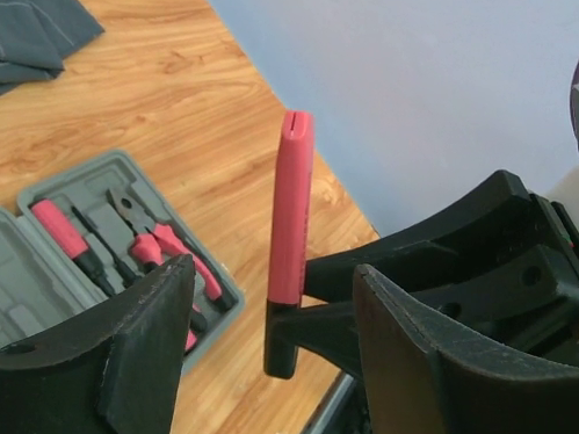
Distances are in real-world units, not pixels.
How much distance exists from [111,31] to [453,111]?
0.469 m

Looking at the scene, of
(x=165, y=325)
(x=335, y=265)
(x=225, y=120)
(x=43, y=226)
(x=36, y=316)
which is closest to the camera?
(x=165, y=325)

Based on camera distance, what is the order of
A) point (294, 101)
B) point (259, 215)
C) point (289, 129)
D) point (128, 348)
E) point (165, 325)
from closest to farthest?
point (128, 348)
point (165, 325)
point (289, 129)
point (259, 215)
point (294, 101)

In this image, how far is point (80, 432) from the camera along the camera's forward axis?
65mm

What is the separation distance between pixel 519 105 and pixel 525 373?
0.634 meters

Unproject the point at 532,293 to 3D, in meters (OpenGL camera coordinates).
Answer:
(0.086, -0.027, -0.163)

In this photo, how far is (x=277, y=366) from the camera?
0.235m

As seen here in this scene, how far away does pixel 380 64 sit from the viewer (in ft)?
2.213

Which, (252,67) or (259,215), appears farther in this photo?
(252,67)

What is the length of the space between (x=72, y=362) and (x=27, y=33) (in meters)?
0.460

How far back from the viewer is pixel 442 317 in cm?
9.9

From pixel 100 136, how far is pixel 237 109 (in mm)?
221

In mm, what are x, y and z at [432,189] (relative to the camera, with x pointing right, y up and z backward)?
(223, 43, -716)

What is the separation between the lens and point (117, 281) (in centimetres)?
38.5

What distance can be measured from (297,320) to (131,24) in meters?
0.508

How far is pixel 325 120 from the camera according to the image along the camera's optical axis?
2.470 ft

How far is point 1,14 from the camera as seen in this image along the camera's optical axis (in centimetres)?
40.9

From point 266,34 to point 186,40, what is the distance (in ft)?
0.546

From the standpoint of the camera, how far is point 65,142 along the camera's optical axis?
42.7cm

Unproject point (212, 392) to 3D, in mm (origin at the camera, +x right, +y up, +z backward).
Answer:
(-70, -161, -412)

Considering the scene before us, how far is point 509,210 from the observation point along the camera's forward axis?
20.2cm

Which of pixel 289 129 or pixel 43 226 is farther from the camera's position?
pixel 43 226

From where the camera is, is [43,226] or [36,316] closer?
[36,316]
